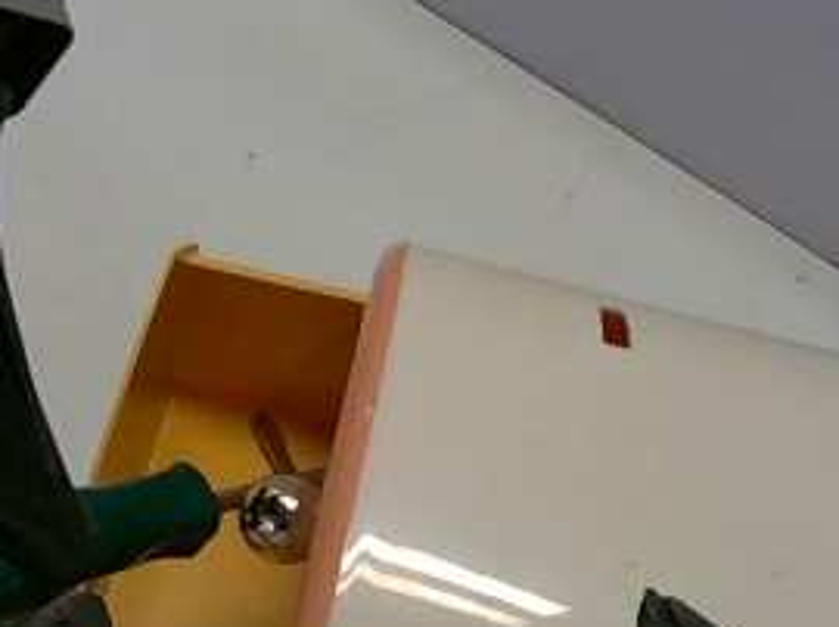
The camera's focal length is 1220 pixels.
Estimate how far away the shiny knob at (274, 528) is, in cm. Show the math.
Actual span ≈ 2.2 cm
Edges: (268, 560), (286, 475)
Span in the image = √((286 − 268)² + (560 − 475)²) = 87 px
Distance from the camera = focal length × actual span ÷ span in the image = 1220 × 2.2 ÷ 87 = 30.9 cm
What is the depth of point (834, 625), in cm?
26.6
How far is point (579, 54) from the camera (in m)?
0.69
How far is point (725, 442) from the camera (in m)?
0.29
